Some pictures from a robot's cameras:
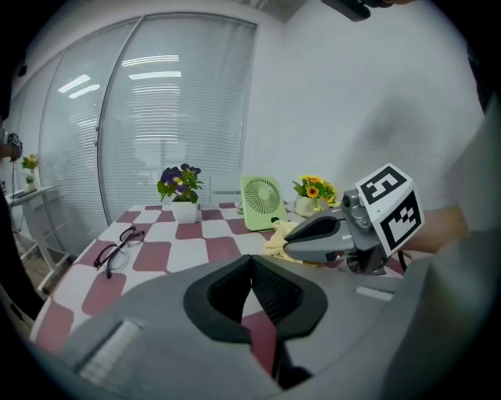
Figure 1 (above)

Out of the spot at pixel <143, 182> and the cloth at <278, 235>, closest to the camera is the cloth at <278, 235>.
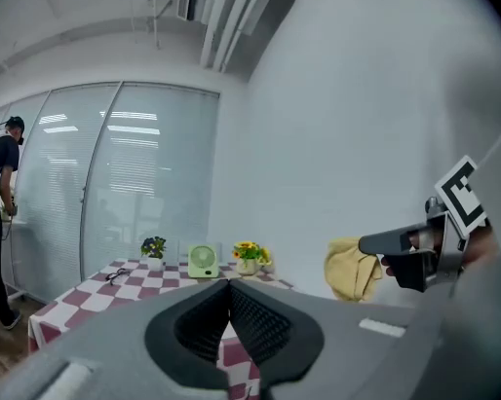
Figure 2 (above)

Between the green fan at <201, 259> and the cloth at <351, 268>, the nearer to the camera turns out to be the cloth.
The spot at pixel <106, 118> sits eighty-nine centimetres from the camera.
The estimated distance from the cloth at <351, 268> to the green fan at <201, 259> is fifty-six centimetres.
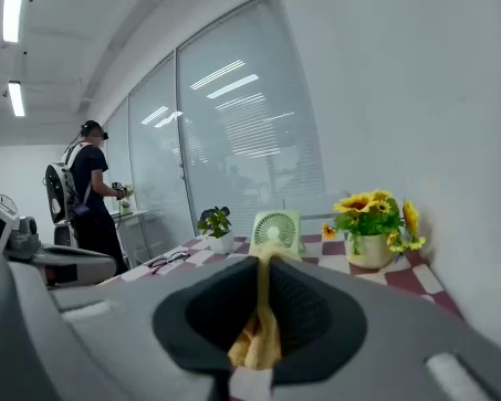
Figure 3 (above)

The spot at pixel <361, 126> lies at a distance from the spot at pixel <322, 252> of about sixty-four centimetres.
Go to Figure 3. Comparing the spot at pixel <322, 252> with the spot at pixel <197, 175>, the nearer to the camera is the spot at pixel <322, 252>.
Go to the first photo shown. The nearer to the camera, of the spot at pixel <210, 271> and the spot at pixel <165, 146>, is the spot at pixel <210, 271>.
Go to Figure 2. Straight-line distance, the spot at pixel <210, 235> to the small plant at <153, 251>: sixty-two centimetres.
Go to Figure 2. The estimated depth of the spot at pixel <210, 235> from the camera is one hundred twelve centimetres.
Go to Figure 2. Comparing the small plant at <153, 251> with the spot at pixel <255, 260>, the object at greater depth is the spot at pixel <255, 260>.
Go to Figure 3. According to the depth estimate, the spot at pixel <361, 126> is sixty-four centimetres from the camera.
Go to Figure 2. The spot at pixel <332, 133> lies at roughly fifty-one centimetres from the camera.
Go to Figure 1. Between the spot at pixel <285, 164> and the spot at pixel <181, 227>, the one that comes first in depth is the spot at pixel <181, 227>.
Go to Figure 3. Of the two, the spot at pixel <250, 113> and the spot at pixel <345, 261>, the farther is the spot at pixel <250, 113>.
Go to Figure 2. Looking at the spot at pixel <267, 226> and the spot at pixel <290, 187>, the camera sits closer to the spot at pixel <290, 187>.
